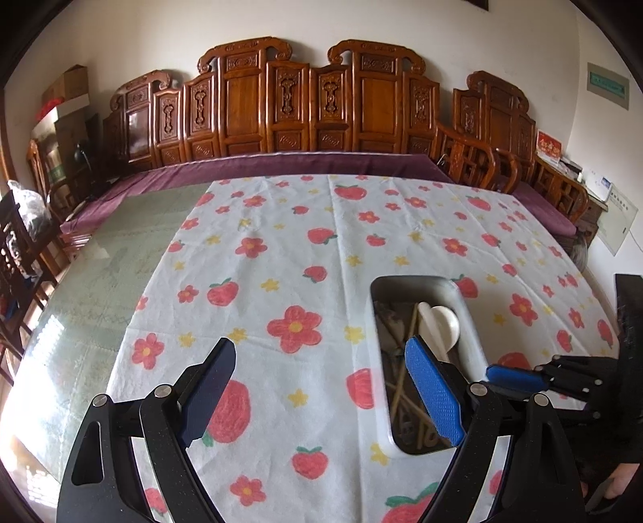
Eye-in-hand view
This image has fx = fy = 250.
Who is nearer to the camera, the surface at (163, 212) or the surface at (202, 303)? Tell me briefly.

Closer: the surface at (202, 303)

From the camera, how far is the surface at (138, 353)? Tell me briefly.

Estimated at 26.3 centimetres.

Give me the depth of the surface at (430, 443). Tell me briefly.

Its depth is about 19.5 centimetres.

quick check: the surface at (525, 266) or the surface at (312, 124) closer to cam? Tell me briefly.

The surface at (525, 266).

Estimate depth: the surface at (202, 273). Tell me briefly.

Depth: 37.5 centimetres.

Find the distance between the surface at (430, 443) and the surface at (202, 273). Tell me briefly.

Best guess: 39.9 centimetres.

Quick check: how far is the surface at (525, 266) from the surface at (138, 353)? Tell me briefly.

Just about 71.9 centimetres.

